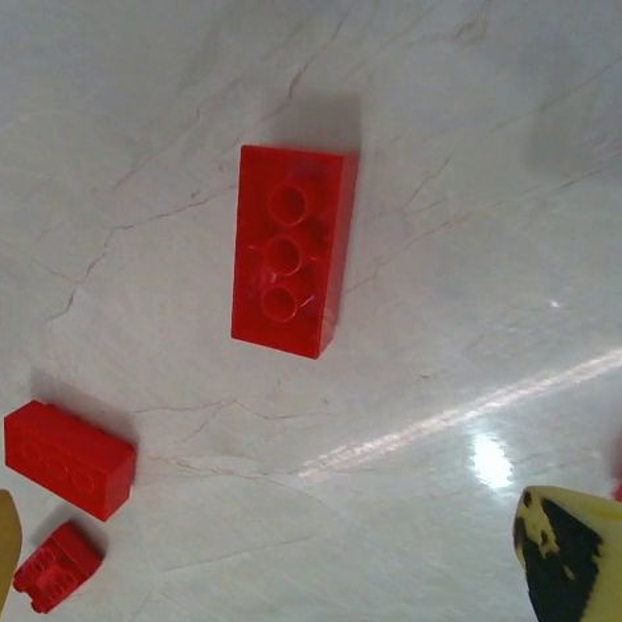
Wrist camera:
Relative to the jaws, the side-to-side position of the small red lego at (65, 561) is 4.2 in to the left.
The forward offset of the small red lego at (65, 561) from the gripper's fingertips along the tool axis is 4.9 in.
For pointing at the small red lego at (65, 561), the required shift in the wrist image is down.
